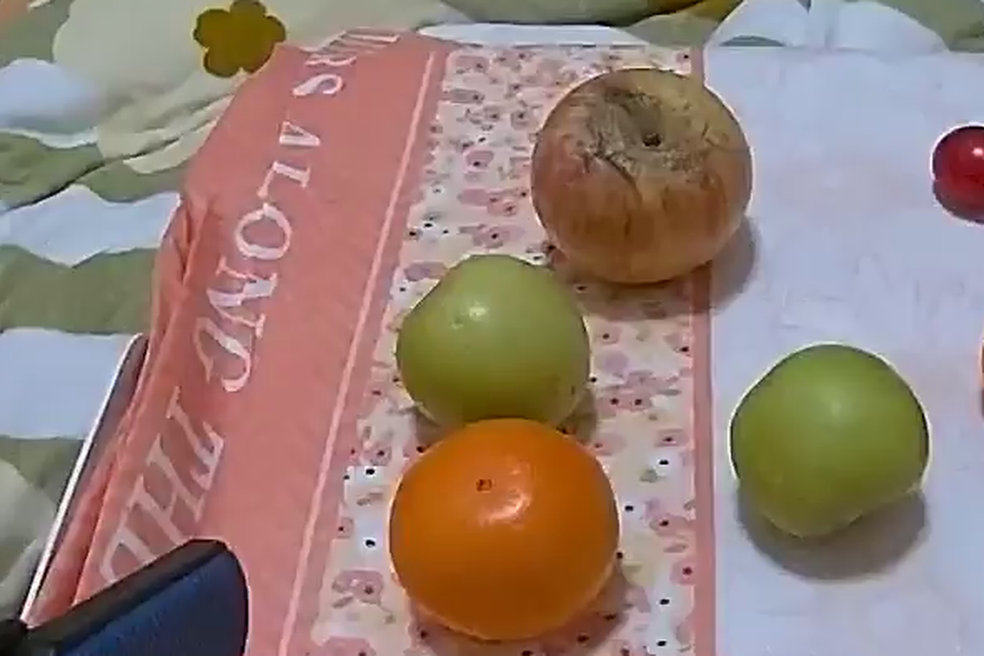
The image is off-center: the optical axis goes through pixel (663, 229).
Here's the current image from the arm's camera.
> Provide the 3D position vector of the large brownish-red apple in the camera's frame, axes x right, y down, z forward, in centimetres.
(-0.1, -3.2, 38.3)
